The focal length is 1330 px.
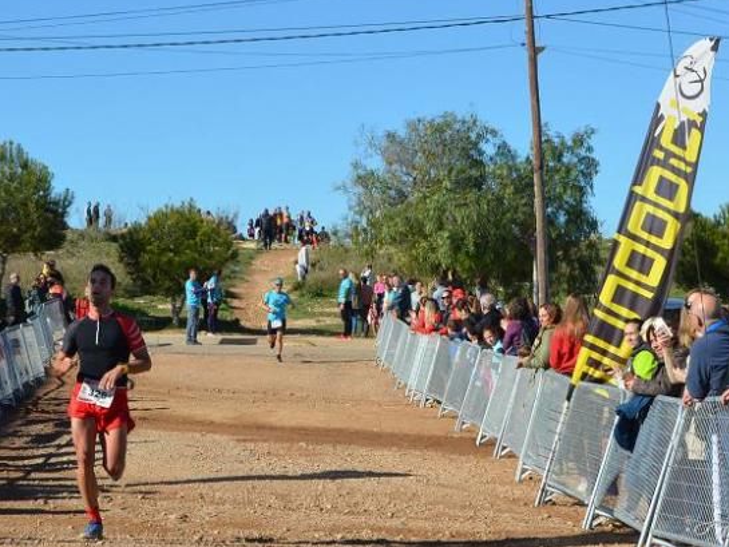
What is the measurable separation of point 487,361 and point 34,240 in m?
40.8

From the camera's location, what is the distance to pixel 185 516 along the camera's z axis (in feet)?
32.8

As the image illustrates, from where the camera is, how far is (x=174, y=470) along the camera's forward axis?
12.8m

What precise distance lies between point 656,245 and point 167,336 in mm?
27229

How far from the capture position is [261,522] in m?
10.0

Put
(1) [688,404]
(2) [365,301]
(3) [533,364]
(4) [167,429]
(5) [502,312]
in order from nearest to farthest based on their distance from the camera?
1. (1) [688,404]
2. (3) [533,364]
3. (4) [167,429]
4. (5) [502,312]
5. (2) [365,301]

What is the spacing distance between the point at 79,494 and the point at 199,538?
2225mm

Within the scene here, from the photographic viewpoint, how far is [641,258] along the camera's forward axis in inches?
446

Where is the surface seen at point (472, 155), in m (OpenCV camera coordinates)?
(3.80, -4.15, 47.52)

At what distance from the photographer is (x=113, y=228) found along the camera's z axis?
74120mm

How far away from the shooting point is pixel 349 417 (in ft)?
62.2

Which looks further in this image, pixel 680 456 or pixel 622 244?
pixel 622 244

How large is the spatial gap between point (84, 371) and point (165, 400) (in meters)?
11.9

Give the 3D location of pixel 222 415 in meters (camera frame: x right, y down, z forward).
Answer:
(-1.99, 1.99, 18.60)

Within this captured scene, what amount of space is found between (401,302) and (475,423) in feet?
51.0

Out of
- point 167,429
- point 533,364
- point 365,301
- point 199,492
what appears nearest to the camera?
point 199,492

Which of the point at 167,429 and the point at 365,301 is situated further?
the point at 365,301

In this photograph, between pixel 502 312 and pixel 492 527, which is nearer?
pixel 492 527

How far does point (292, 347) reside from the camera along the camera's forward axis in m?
33.7

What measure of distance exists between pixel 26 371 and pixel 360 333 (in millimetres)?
17966

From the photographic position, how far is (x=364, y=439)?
16282 mm

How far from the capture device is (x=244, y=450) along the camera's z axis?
14612 mm

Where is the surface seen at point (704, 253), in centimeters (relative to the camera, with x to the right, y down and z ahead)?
(1572, -92, 6332)
